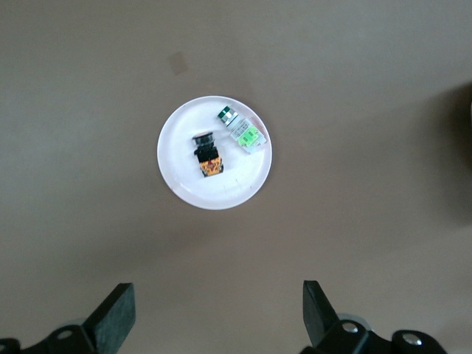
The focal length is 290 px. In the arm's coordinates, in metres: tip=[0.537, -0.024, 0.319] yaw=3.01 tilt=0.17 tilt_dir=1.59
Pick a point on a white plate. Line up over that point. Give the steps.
White plate: pixel (223, 191)
Spot straight below the gripper: (226, 168)
Error right in the image ≈ -0.007 m
Error up in the image ≈ -0.041 m
Image right, in the arm's axes = (cos(yaw), sin(yaw)) = (cos(3.01), sin(3.01)) = (-0.991, 0.131)
Image up, in the arm's axes = (-sin(yaw), cos(yaw)) = (-0.131, -0.991)
Move = error right × image right + error up × image up = -0.007 × (-0.991, 0.131) + (-0.041) × (-0.131, -0.991) = (0.012, 0.040) m
New position = tip + move = (0.537, -0.024) + (0.012, 0.040) = (0.549, 0.016) m
Distance to move = √(0.012² + 0.040²) = 0.042 m
Lined up before moving (within 0.02 m)? 0.042 ≥ 0.02, so no
